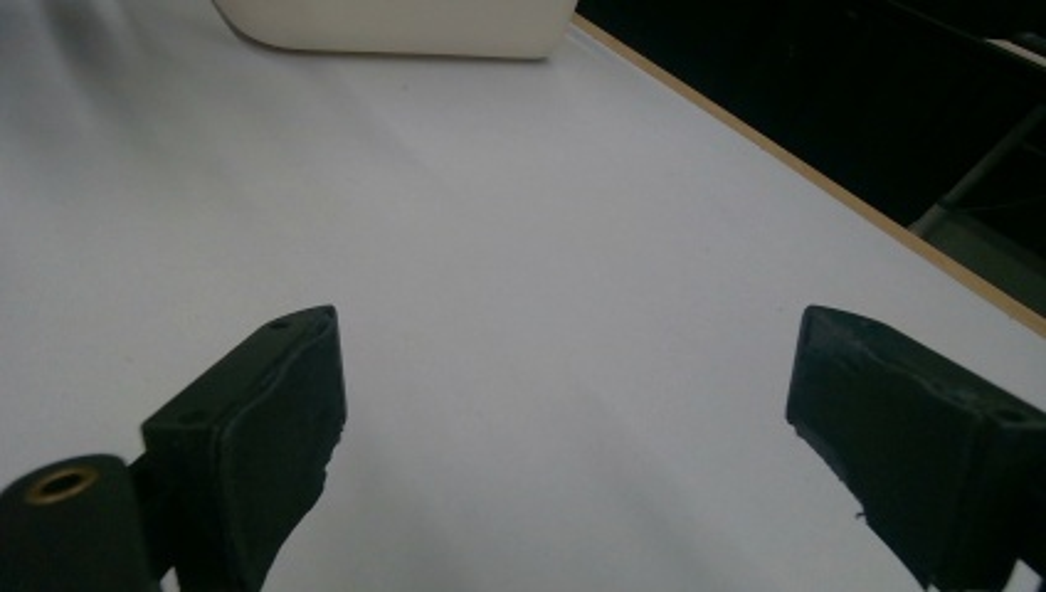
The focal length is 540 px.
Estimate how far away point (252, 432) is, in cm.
6.3
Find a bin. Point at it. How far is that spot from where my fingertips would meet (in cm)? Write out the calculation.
Where the fingertips would meet: pixel (564, 327), depth: about 11.2 cm
Bin: pixel (398, 28), depth: about 33.0 cm
Forward = object depth - fingertip depth = 33.0 - 11.2 = 21.8 cm
Right of the fingertips: about -8.5 cm
Down from the fingertips: about -17.2 cm
Total distance = sqrt(forward^2 + right^2 + down^2) = sqrt(21.8^2 + (-8.5)^2 + (-17.2)^2) = 29.0 cm
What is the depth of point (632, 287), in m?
0.246
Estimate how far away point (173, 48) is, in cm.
27.8
